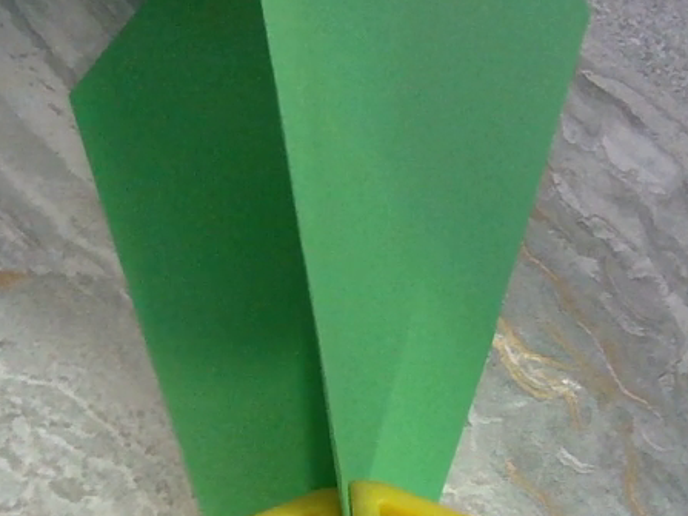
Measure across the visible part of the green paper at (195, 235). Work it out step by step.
Actual size: about 3.4 cm
Opposite edges: (117, 249), (294, 219)
Apparent size = sqrt((294 - 117)^2 + (249 - 219)^2) = 180 px
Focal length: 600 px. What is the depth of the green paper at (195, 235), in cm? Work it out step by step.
Depth = focal length * actual size / apparent size = 600 * 3.4 / 180 = 11.3 cm
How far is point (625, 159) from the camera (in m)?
0.15
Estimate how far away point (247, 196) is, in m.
0.12
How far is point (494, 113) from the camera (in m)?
0.14
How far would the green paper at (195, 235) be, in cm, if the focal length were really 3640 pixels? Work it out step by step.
Depth = focal length * actual size / apparent size = 3640 * 3.4 / 180 = 68.8 cm
